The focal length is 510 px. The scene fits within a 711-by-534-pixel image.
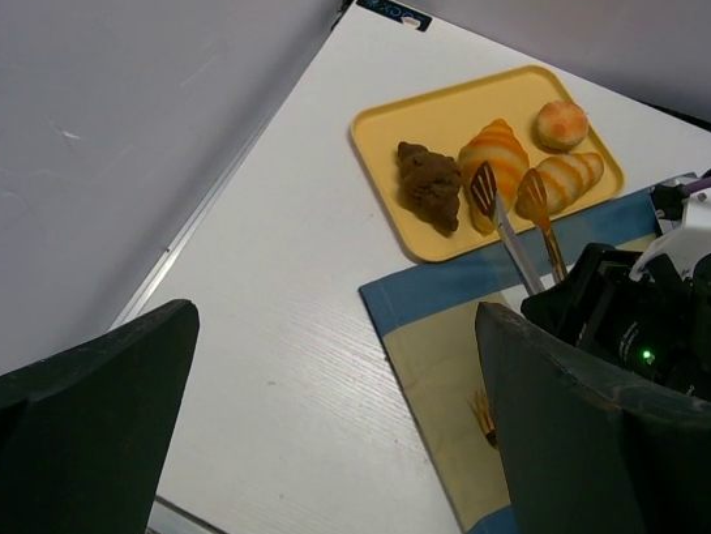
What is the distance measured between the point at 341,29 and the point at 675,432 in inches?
29.27

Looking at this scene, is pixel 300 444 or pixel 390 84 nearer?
pixel 300 444

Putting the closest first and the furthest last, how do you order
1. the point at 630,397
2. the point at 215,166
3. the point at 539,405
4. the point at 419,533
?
the point at 630,397 < the point at 539,405 < the point at 419,533 < the point at 215,166

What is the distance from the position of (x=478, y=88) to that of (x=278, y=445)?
0.517m

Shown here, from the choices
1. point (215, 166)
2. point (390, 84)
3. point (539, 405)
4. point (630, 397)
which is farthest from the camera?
point (390, 84)

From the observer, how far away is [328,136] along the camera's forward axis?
25.20 inches

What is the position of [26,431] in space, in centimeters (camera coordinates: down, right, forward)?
(2.4, -4.9, 7.5)

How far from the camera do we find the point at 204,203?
0.605 metres

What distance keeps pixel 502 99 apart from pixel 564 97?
0.288 ft

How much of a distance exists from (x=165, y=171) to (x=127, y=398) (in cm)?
46.4

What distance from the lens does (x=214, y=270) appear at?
0.561m

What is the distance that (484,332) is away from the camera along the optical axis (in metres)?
0.144

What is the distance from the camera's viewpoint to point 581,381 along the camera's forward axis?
0.087 m

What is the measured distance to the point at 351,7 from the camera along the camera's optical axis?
726 millimetres

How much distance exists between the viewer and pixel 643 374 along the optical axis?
336 millimetres

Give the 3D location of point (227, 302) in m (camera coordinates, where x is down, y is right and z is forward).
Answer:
(0.037, -0.136, 0.547)

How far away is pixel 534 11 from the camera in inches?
26.64

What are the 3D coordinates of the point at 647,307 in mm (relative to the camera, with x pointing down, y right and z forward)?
(28, 200, 349)

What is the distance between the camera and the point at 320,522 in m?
0.472

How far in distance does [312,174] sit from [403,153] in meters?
0.113

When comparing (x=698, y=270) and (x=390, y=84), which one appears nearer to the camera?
(x=698, y=270)

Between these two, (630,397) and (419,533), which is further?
(419,533)

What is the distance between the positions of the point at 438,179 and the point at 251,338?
0.883ft
